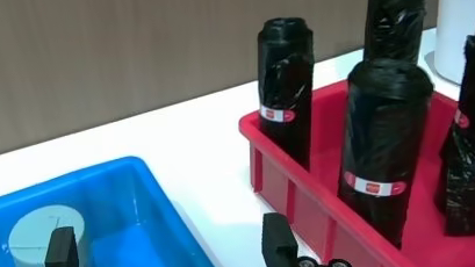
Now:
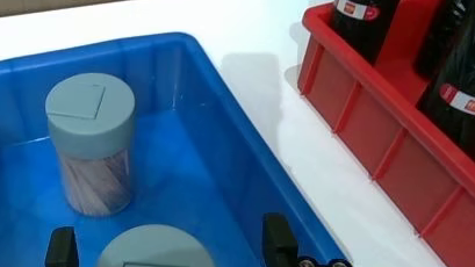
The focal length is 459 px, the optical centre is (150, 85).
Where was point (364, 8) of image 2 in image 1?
[281, 112]
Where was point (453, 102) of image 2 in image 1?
[356, 187]
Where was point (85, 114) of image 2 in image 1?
[41, 244]
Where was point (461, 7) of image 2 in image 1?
hidden
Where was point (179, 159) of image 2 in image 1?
out of view
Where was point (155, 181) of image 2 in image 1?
out of view
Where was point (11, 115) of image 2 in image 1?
out of view
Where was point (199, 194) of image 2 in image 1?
out of view
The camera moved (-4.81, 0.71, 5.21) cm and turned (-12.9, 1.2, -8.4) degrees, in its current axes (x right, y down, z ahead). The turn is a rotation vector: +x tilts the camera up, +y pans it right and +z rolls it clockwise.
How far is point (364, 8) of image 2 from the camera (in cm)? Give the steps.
In image 1: (281, 112)
Lens distortion: small
Corrected for the turn = (281, 112) rotated by (12.9, -1.2, 8.4) degrees = (274, 27)
Parallax in x = 274 - 364 = -90 px
Pixels from centre = 274 - 150 = 124 px
Depth = (focal length * move right - pixels from centre * move ahead) / parallax = (459 * (-4.81) - 124 * 5.21) / (-90) = (-2207.79 - 646.04) / (-90) = -2853.83 / (-90) = 31.7 cm
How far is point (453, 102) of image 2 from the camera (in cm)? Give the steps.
In image 1: (356, 187)
Lens distortion: small
Corrected for the turn = (356, 187) rotated by (12.9, -1.2, 8.4) degrees = (330, 109)
Parallax in x = 330 - 453 = -123 px
Pixels from centre = 330 - 150 = 180 px
Depth = (focal length * move right - pixels from centre * move ahead) / parallax = (459 * (-4.81) - 180 * 5.21) / (-123) = (-2207.79 - 937.8) / (-123) = -3145.59 / (-123) = 25.6 cm
